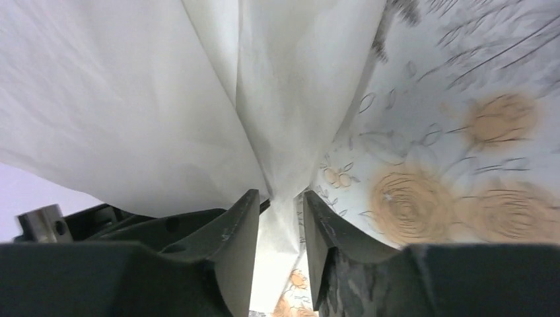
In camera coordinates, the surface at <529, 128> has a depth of 100 millimeters.
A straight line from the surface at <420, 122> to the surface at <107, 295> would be 128 millimeters long.
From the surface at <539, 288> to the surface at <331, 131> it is 134 millimeters.
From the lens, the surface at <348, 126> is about 153 millimeters away.
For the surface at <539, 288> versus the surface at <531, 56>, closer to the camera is the surface at <539, 288>.
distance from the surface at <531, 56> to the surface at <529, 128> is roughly 24 millimeters
